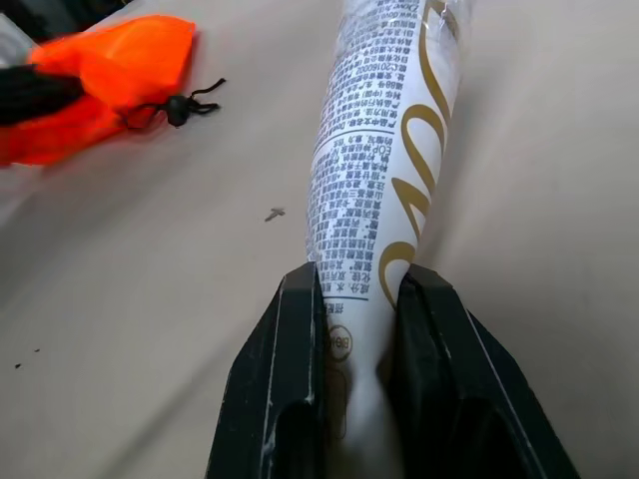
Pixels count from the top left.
1. Check whether the distance from the camera to the surface at (213, 129) exceeds 42 cm.
nope
2. Estimate the distance between the camera and the surface at (119, 448). Use a full sentence.
The photo places the surface at (119, 448) at a depth of 11.8 cm.
3. What's the depth to the surface at (345, 325)? Use a full sentence.
From where the picture was taken, the surface at (345, 325) is about 7.0 cm away.
4. how far away is the surface at (356, 28) from the camera in this shot
Use a full sentence.
Measured from the camera, the surface at (356, 28) is 9.8 cm away.
5. Give me the range from the camera to the surface at (420, 277). Use a full sentence.
The surface at (420, 277) lies at roughly 7.8 cm from the camera.
